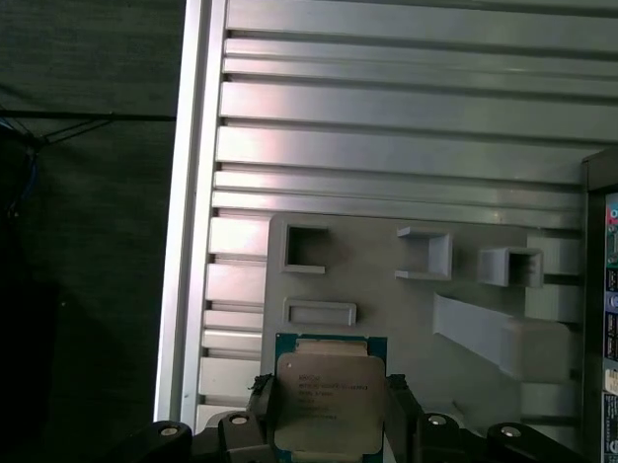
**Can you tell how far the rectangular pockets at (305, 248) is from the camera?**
The depth is 32.8 cm.

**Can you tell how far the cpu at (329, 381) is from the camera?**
The depth is 15.2 cm.

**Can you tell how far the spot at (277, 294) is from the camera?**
The depth is 32.5 cm.

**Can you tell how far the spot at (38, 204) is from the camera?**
The depth is 119.0 cm.

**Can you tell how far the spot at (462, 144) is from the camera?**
The depth is 34.1 cm.

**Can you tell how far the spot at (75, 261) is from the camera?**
The depth is 117.6 cm.

